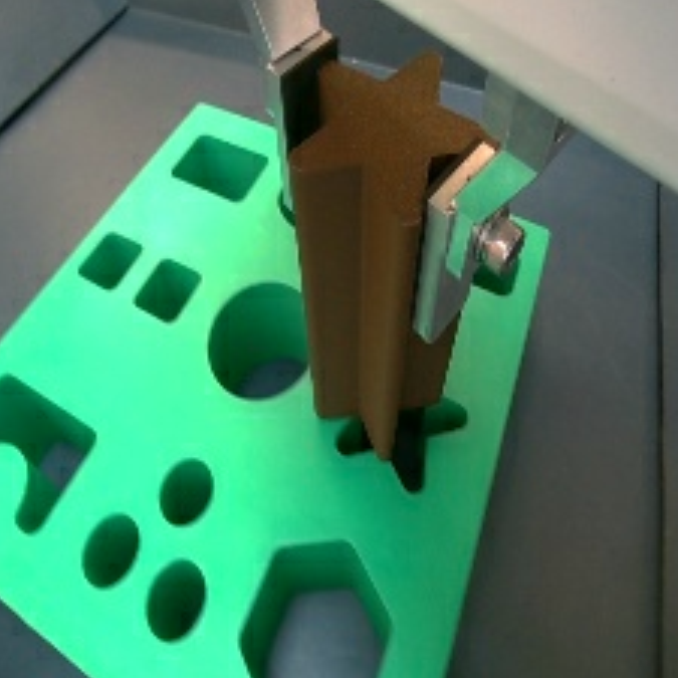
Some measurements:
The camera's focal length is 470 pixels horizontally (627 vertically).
1. Is the camera more than 12 in away from the spot at pixel [100, 468]? (yes/no)
no
2. Give me the depth of the spot at pixel [103, 435].
Roughly 8 in.
3. So how far away from us is the spot at pixel [474, 203] in this picture?
4 in.
4. Range to the spot at pixel [287, 438]?
I'd estimate 8 in.
